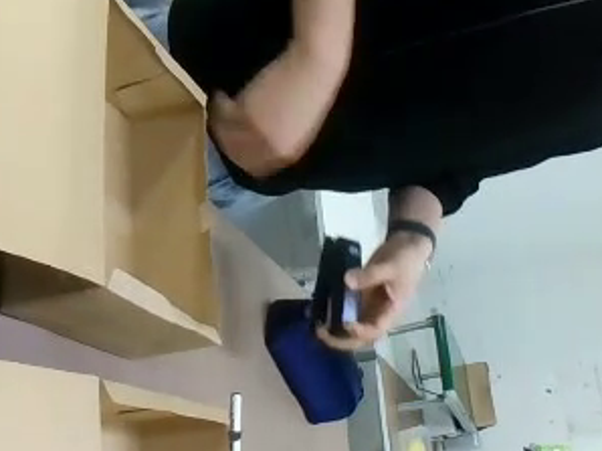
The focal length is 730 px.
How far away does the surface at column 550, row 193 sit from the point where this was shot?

358.8 centimeters

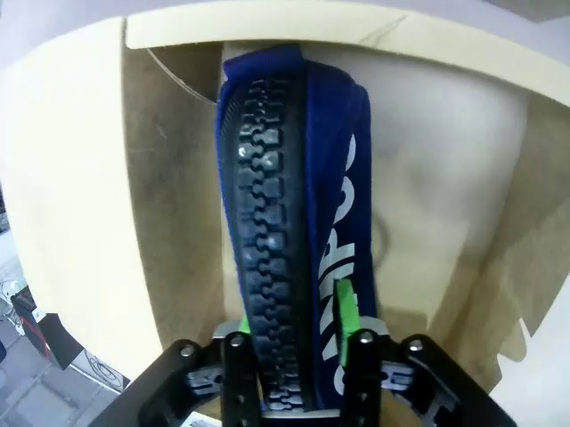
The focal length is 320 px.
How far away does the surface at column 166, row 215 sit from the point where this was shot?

15.6 centimeters

